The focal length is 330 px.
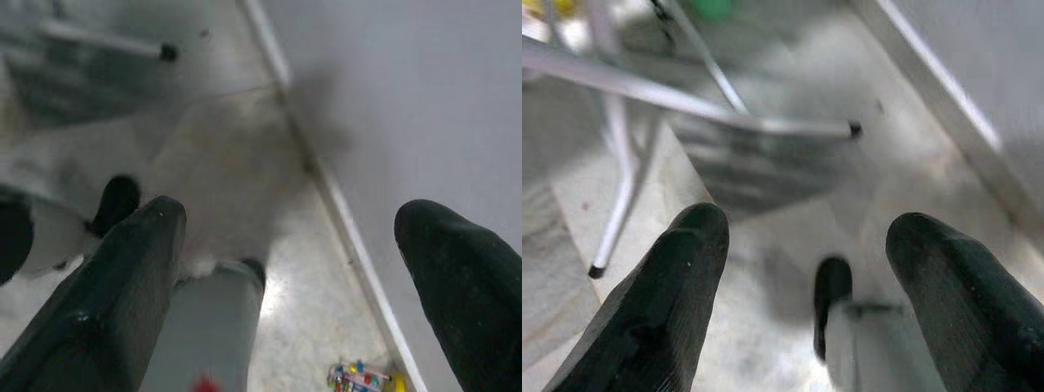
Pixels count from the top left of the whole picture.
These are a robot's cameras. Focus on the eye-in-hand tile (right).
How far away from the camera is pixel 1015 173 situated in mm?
627

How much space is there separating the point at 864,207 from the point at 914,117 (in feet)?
0.70

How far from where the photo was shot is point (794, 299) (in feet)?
2.02

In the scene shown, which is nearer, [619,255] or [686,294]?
[686,294]

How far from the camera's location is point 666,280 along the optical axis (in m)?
0.06

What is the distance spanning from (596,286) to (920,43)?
0.80 m

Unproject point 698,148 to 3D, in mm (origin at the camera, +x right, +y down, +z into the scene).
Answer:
(-173, -100, 667)

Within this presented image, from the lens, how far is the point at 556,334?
62.8cm

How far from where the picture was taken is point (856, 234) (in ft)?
2.08

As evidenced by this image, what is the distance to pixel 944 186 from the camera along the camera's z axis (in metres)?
0.64

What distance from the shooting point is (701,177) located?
656 millimetres

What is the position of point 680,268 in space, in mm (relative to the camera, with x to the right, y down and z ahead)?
(-21, 14, 66)

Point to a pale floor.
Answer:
[791, 196]

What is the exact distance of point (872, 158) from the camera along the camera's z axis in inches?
25.89

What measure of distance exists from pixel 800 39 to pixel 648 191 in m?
0.48

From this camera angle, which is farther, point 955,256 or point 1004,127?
point 1004,127

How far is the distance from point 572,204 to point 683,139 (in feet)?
0.85
